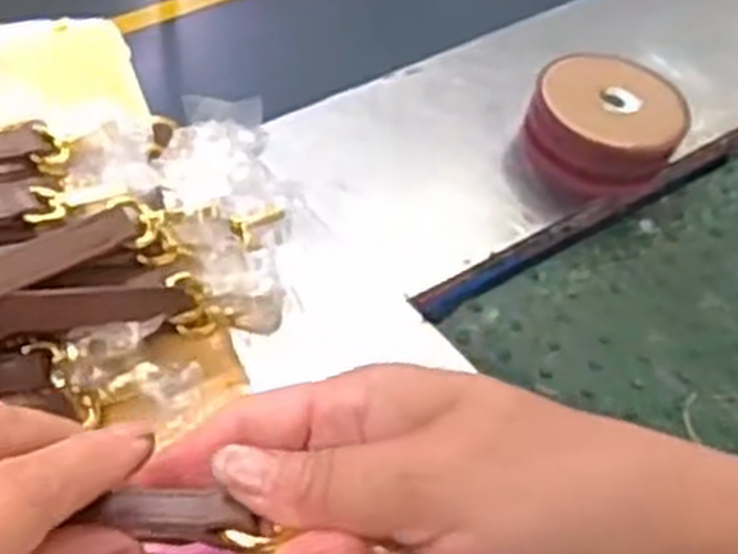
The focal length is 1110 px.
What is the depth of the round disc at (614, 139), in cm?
91.5
